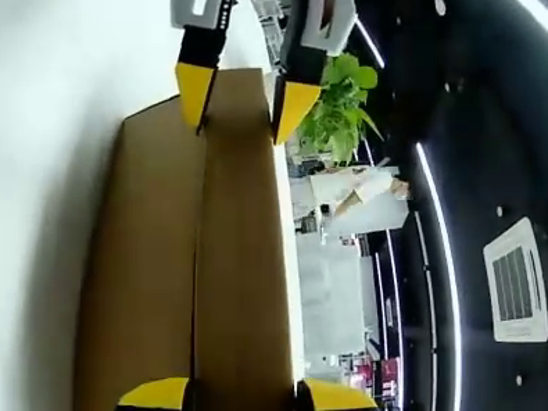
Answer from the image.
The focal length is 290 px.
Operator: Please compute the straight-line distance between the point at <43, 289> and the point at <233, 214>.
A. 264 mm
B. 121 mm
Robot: B. 121 mm
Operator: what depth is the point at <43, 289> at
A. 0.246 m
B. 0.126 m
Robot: B. 0.126 m
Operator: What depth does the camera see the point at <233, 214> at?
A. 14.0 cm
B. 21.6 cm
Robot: A. 14.0 cm
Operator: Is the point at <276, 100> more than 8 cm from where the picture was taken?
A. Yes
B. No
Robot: A. Yes
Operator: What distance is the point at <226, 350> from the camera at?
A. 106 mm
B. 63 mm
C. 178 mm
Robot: A. 106 mm
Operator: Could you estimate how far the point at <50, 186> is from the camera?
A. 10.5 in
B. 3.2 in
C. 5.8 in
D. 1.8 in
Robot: C. 5.8 in
